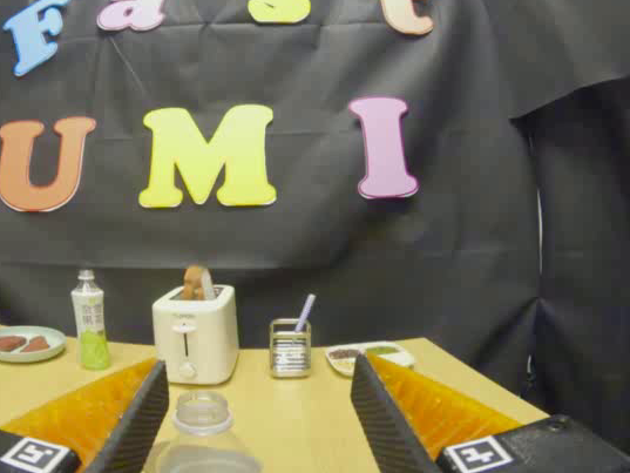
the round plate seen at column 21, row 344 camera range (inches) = 23
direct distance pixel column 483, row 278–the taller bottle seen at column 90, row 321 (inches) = 35
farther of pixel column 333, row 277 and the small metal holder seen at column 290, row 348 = pixel column 333, row 277
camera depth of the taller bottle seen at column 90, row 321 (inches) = 22
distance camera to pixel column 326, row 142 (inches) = 36
